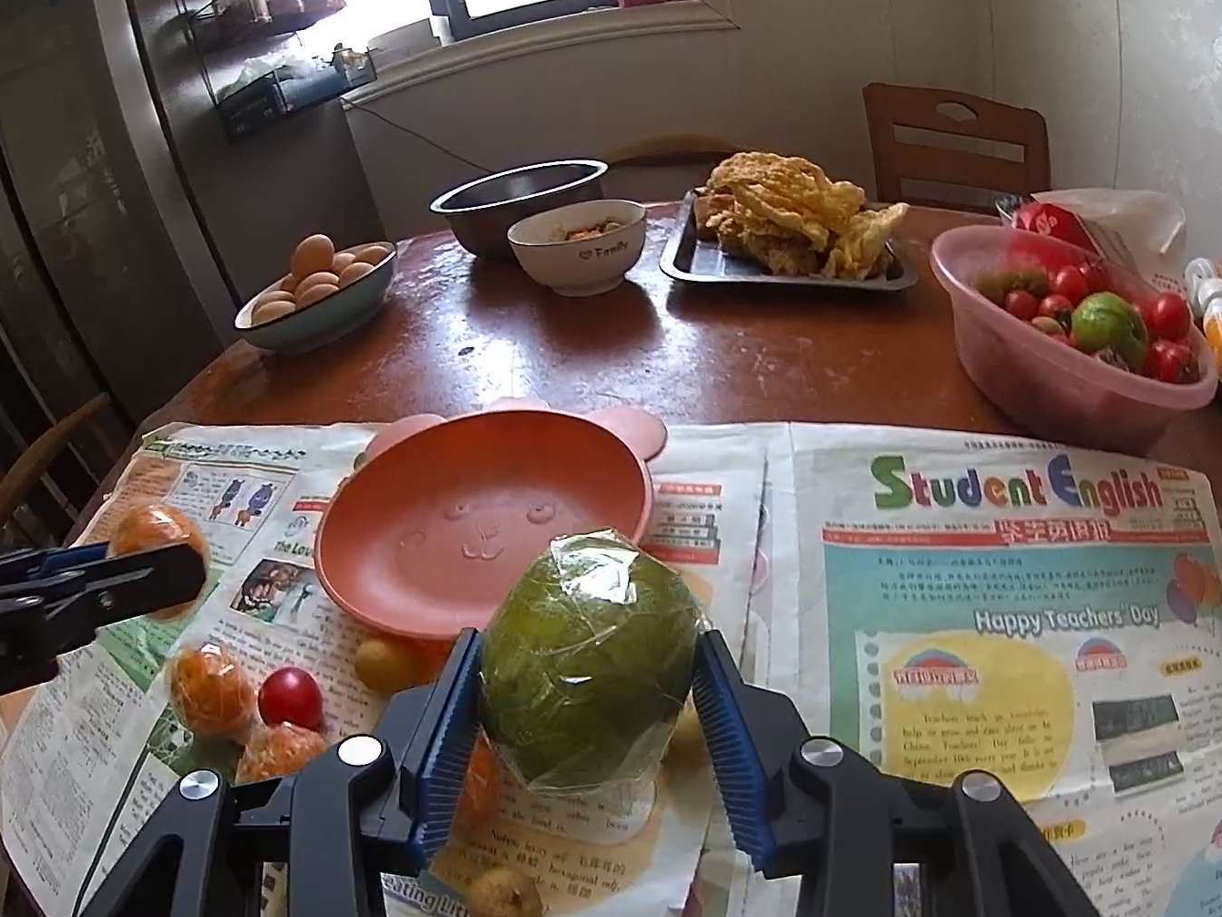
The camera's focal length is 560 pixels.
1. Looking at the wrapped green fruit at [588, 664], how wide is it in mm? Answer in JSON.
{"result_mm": 40}
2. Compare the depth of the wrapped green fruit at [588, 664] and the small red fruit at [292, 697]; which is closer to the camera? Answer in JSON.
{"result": "wrapped green fruit"}
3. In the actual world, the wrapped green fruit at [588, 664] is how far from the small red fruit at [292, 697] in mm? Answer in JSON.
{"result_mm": 160}
